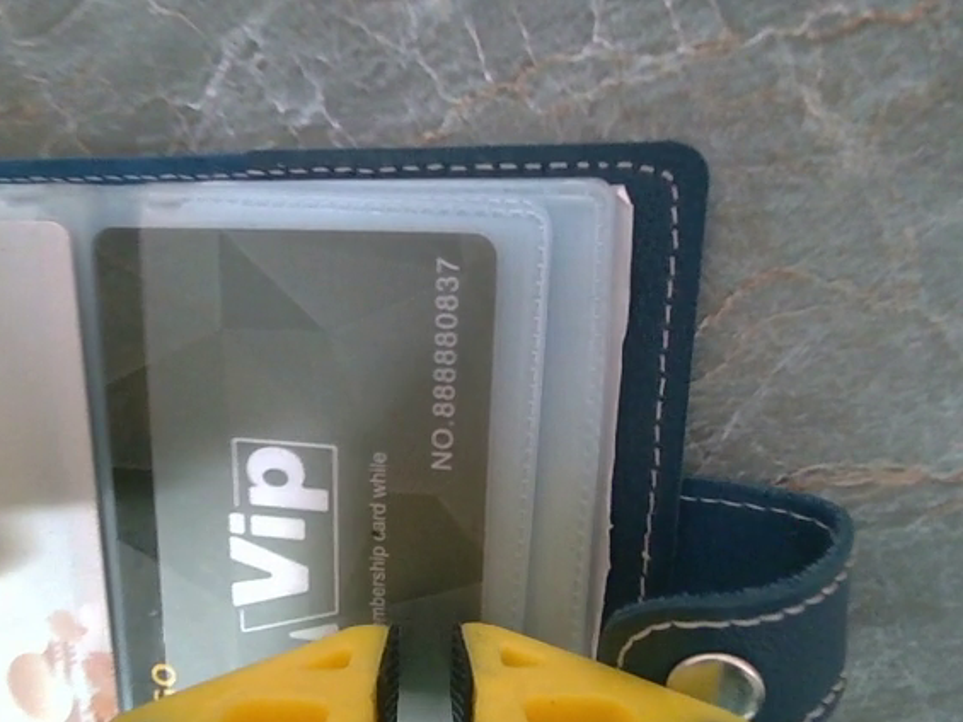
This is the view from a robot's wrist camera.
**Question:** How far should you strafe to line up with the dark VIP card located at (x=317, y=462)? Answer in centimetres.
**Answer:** Left by 1.5 cm

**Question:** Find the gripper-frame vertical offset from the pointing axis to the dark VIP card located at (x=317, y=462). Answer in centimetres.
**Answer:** Up by 2.6 cm

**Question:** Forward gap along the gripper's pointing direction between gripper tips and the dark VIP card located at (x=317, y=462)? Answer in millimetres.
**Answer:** 9 mm

